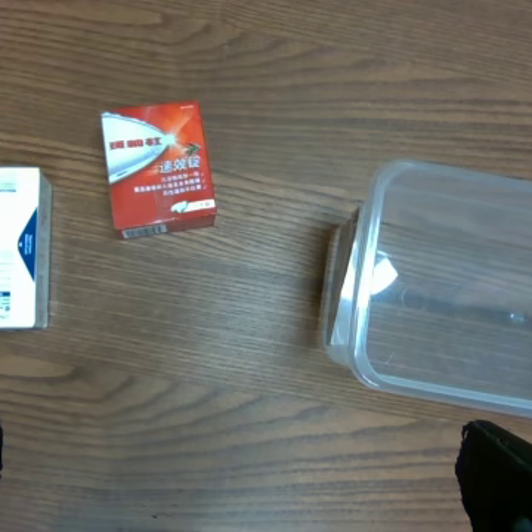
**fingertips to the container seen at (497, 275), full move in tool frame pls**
right 8.3 in, down 3.9 in, forward 10.4 in

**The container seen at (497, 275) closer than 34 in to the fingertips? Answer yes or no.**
yes

